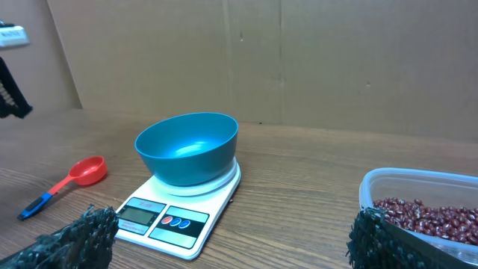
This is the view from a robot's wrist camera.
Distance from the claw tips to the white scale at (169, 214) is estimated at 281 mm.
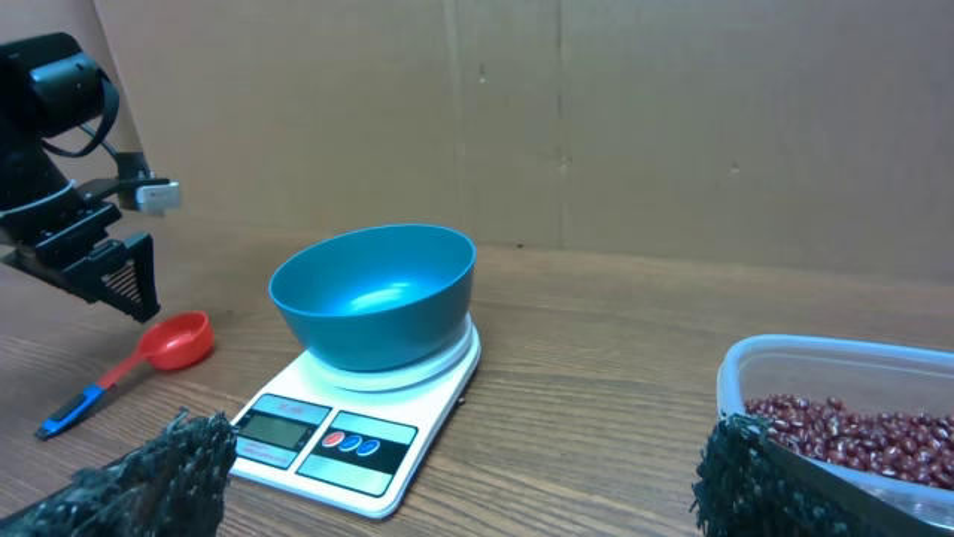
Distance from the claw tips to the white scale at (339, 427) is estimated at 281 mm.
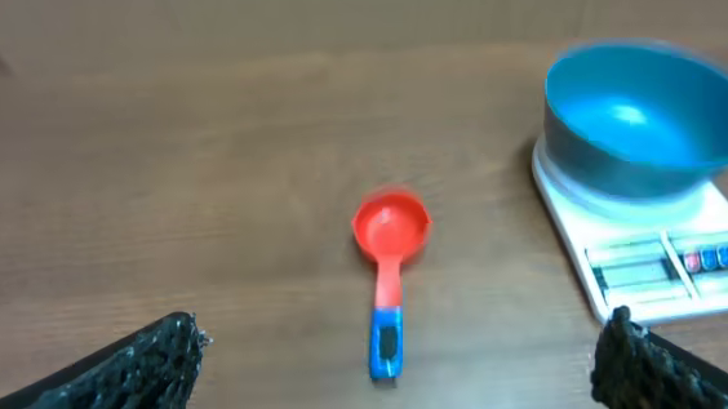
Distance from the claw tips to the scale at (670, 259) is estimated at 325 mm.
